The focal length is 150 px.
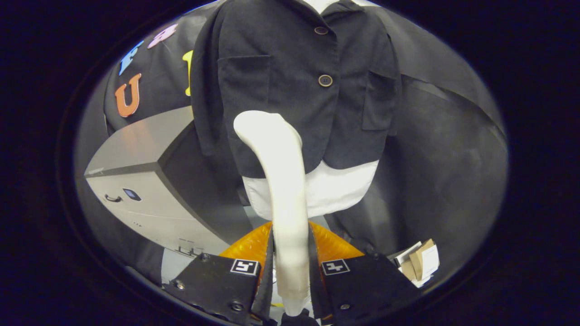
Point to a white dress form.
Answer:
(335, 188)

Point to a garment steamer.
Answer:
(281, 181)

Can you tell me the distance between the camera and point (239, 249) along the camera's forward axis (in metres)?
0.08

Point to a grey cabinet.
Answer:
(145, 181)

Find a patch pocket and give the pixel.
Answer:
(244, 77)

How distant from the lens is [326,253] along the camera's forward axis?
0.258 feet

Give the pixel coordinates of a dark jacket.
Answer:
(298, 81)
